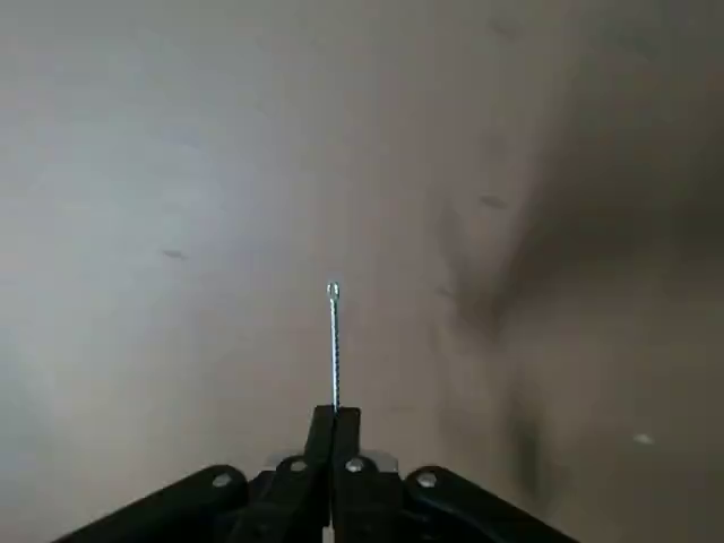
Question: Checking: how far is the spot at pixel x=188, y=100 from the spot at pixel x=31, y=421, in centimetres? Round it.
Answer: Best guess: 28 cm.

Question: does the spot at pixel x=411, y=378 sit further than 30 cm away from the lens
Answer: No

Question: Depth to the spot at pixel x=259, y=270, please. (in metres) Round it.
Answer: It's about 0.20 m away.

